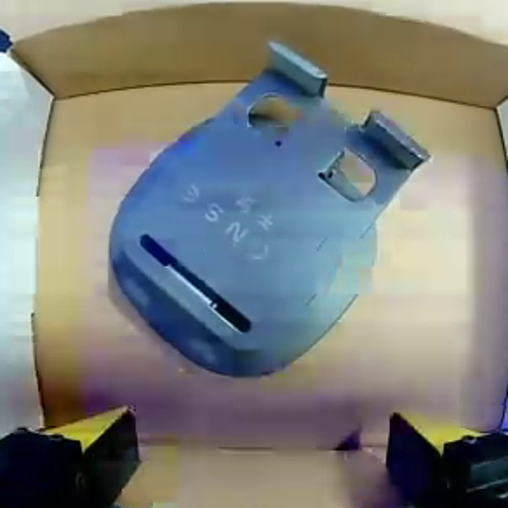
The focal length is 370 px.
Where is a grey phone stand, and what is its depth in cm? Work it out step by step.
Location: (244, 249)
Opposite edges: (171, 145), (357, 294)
Size in the image = sqrt((357 - 171)^2 + (294 - 145)^2) = 238 px
Physical size ≈ 6.9 cm
Depth = focal length * physical size / size in the image = 370 * 6.9 / 238 = 10.7 cm
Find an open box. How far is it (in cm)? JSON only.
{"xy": [11, 261], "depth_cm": 11.0}
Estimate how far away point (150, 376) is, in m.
0.119
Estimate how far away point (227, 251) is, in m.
0.099
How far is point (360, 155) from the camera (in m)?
0.099
